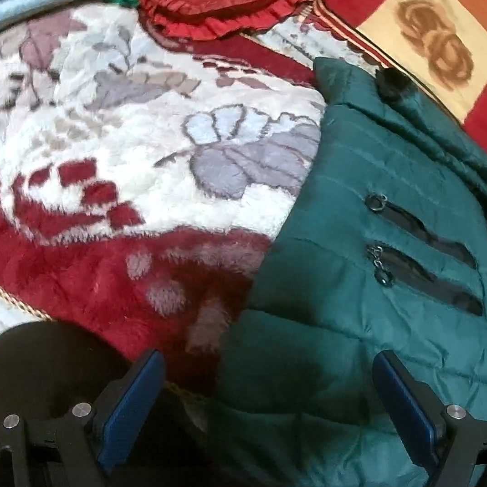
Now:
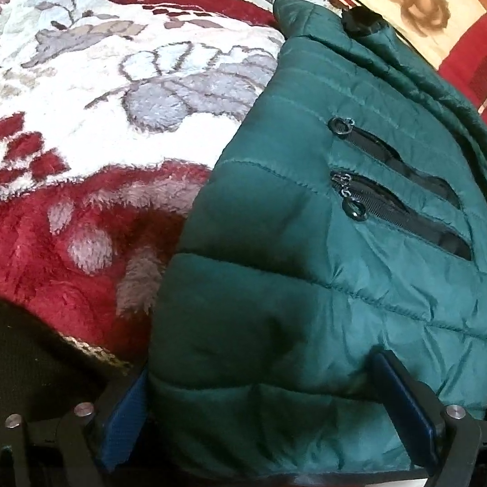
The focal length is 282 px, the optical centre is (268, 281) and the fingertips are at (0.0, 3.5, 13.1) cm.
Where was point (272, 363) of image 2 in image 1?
[313, 397]
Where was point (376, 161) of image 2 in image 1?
[403, 231]
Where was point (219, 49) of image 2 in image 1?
[269, 116]
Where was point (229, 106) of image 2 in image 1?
[283, 179]
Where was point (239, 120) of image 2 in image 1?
[292, 195]
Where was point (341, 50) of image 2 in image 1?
[376, 117]
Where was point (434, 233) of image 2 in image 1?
[449, 295]
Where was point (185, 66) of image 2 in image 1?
[241, 132]
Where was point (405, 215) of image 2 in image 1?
[425, 281]
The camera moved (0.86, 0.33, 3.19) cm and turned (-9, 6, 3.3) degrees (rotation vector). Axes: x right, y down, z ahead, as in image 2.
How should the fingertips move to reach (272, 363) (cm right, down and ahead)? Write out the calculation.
Same point in image 1: (313, 397)
Lens distortion: too large to triangulate
Depth ≈ 9.8 cm
Right of the camera = (x - centre x) · depth / focal length = (272 - 268) · 9.8 / 282 = 0.1 cm
Down from the camera = (y - centre y) · depth / focal length = (363 - 281) · 9.8 / 282 = 2.8 cm
Offset = (right, down, depth) - fingertips = (0.1, 2.8, 9.8) - (0.0, 3.5, 13.1) = (0.1, -0.7, -3.3) cm
Would closing now pinch that exact spot? maybe
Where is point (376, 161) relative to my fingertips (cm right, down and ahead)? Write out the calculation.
Same point in image 1: (403, 231)
Lens distortion: too large to triangulate
Depth ≈ 14.1 cm
Right of the camera ≈ 6.1 cm
Down from the camera ≈ -6.8 cm
Offset = (right, down, depth) - fingertips = (6.1, -6.8, 14.1) - (0.0, 3.5, 13.1) = (6.1, -10.3, 1.0) cm
Would closing now pinch that exact spot? no
